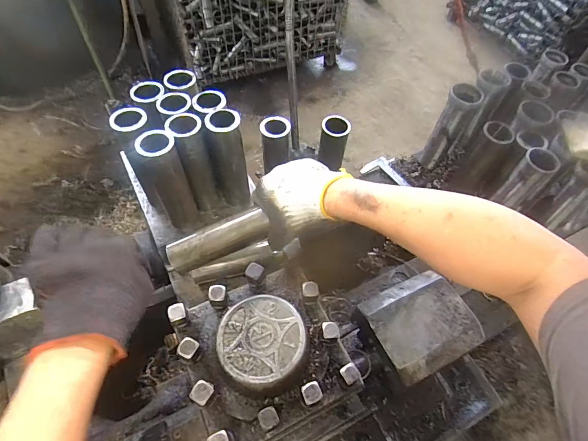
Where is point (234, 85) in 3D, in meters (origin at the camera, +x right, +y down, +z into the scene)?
(-0.342, -0.786, 2.171)

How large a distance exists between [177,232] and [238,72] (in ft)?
5.490

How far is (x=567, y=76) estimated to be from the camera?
70.7 centimetres

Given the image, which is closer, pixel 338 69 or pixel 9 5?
pixel 9 5

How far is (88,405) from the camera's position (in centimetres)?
29.7

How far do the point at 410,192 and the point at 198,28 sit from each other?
1.771m

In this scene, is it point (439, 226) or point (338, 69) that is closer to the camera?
point (439, 226)

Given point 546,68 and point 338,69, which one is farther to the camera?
point 338,69

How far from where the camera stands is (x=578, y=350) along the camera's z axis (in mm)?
239

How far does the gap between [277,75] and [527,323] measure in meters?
2.057

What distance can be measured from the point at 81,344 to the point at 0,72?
2258mm

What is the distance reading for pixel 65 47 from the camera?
1.976 m

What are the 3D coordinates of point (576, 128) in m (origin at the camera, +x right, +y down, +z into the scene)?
(0.462, -0.150, 0.576)

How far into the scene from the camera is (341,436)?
0.474 meters

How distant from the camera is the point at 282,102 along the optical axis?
2.210 m

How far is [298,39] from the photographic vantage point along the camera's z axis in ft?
6.674

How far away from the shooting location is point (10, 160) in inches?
73.42

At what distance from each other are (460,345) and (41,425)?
436 millimetres

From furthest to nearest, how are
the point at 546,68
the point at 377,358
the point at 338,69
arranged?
the point at 338,69 > the point at 546,68 > the point at 377,358

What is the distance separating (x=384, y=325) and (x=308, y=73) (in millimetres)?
2082

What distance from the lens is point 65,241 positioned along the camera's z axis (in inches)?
15.06

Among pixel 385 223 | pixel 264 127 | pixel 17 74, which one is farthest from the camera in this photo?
pixel 17 74

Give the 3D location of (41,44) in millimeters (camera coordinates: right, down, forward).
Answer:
(-1271, -893, 1935)
